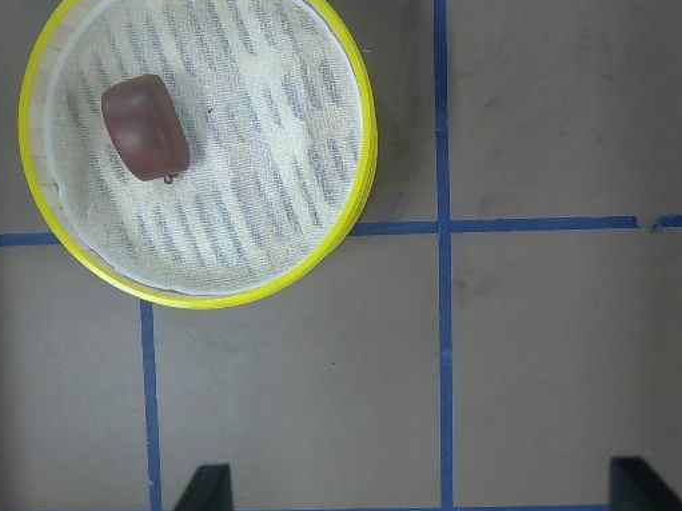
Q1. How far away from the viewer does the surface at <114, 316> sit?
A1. 519 mm

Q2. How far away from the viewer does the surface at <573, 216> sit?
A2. 483 mm

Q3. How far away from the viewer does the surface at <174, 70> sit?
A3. 410 mm

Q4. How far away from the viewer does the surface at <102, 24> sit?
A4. 400 mm

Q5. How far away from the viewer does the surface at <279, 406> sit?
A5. 516 mm

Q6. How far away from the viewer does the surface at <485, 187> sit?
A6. 486 mm

